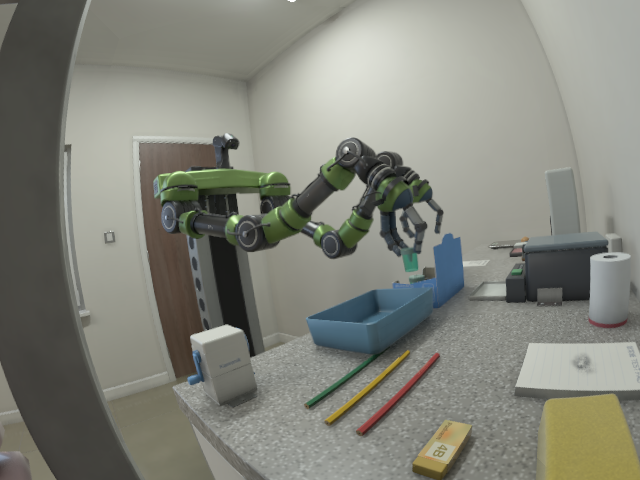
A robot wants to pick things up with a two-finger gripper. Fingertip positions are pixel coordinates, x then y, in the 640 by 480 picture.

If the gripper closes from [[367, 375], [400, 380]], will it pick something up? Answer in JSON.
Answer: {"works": true}

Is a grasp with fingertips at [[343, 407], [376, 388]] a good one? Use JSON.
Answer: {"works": false, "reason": "slips"}

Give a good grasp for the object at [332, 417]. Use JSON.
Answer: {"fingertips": [[368, 373], [400, 383]]}

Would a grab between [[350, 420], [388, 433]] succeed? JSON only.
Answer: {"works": false, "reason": "off_balance"}

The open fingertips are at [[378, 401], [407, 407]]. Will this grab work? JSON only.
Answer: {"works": true}

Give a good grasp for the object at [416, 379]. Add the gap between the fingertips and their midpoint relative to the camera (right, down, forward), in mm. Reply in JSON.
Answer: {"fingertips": [[386, 389], [422, 396]], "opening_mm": 44, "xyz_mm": [91, 165, 283]}

